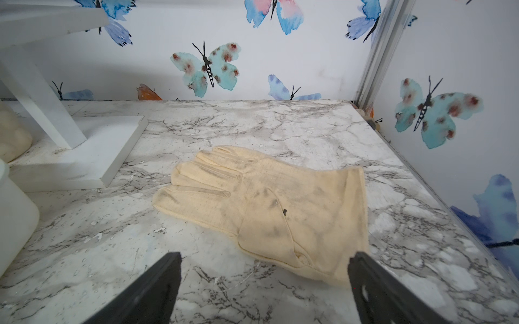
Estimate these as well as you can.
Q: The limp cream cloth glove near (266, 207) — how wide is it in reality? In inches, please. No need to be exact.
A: Around 5 inches.
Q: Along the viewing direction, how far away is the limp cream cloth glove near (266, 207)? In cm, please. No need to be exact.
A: Around 21 centimetres.
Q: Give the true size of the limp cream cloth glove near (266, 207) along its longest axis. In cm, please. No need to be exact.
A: Around 24 centimetres.
